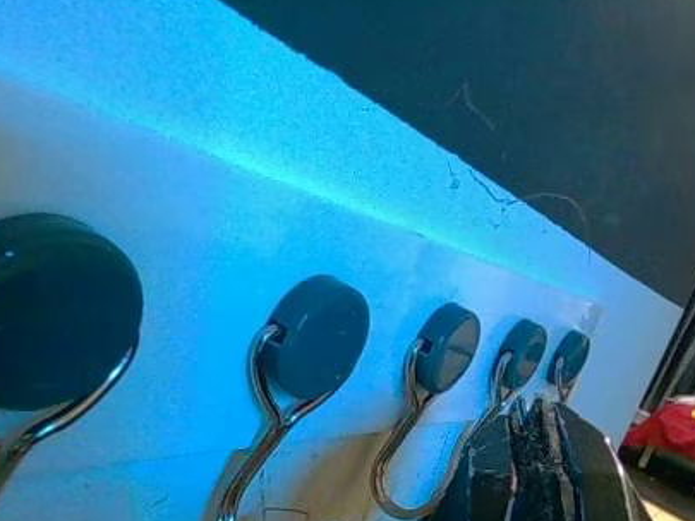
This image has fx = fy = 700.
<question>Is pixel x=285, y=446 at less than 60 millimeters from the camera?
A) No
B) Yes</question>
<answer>A</answer>
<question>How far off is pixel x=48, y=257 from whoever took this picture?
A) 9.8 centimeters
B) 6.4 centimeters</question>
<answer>B</answer>
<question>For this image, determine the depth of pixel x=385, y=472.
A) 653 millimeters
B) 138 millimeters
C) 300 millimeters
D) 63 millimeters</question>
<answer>B</answer>
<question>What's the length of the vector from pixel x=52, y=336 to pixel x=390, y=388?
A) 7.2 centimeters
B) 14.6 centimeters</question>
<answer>A</answer>
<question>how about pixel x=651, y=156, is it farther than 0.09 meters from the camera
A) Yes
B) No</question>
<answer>A</answer>
